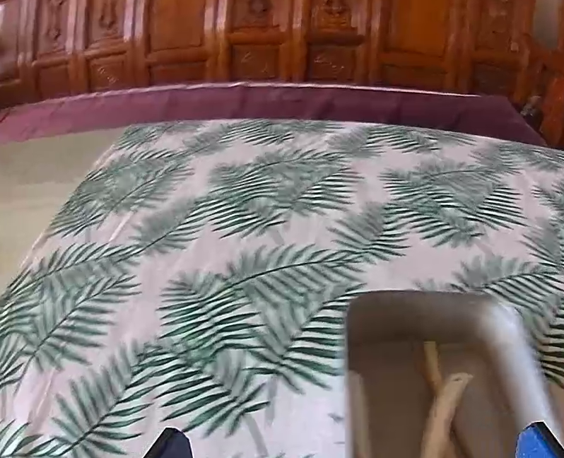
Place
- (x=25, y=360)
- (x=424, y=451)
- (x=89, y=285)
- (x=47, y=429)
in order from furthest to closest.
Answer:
(x=89, y=285) > (x=25, y=360) > (x=47, y=429) > (x=424, y=451)

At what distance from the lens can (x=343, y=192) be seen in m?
0.487

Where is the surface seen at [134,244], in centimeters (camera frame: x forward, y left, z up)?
(42.2, 14.9, -1.1)

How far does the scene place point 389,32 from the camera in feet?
3.806

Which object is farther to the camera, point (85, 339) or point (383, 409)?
point (85, 339)

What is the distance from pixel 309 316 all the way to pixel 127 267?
0.594ft

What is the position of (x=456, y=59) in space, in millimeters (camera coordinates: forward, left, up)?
(1161, -492, 528)

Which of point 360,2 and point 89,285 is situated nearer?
point 89,285

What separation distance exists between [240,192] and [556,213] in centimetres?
38.6

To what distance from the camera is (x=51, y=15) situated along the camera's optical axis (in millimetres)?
1221

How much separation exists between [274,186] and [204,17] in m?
0.951

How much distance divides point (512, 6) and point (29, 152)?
4.250 feet

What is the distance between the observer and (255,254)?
40.1cm

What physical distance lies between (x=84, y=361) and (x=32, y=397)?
5.2cm

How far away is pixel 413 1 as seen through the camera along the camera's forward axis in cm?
111.7

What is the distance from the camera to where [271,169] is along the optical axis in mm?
534

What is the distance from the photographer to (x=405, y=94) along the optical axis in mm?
1137

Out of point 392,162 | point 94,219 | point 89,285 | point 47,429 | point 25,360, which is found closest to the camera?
point 47,429

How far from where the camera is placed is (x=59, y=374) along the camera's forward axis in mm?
294

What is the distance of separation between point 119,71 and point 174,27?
22.5 centimetres

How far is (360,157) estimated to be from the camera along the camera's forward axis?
0.560 metres

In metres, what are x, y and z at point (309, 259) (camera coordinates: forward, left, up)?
(0.393, -0.025, -0.028)

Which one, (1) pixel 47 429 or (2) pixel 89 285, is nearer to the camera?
(1) pixel 47 429
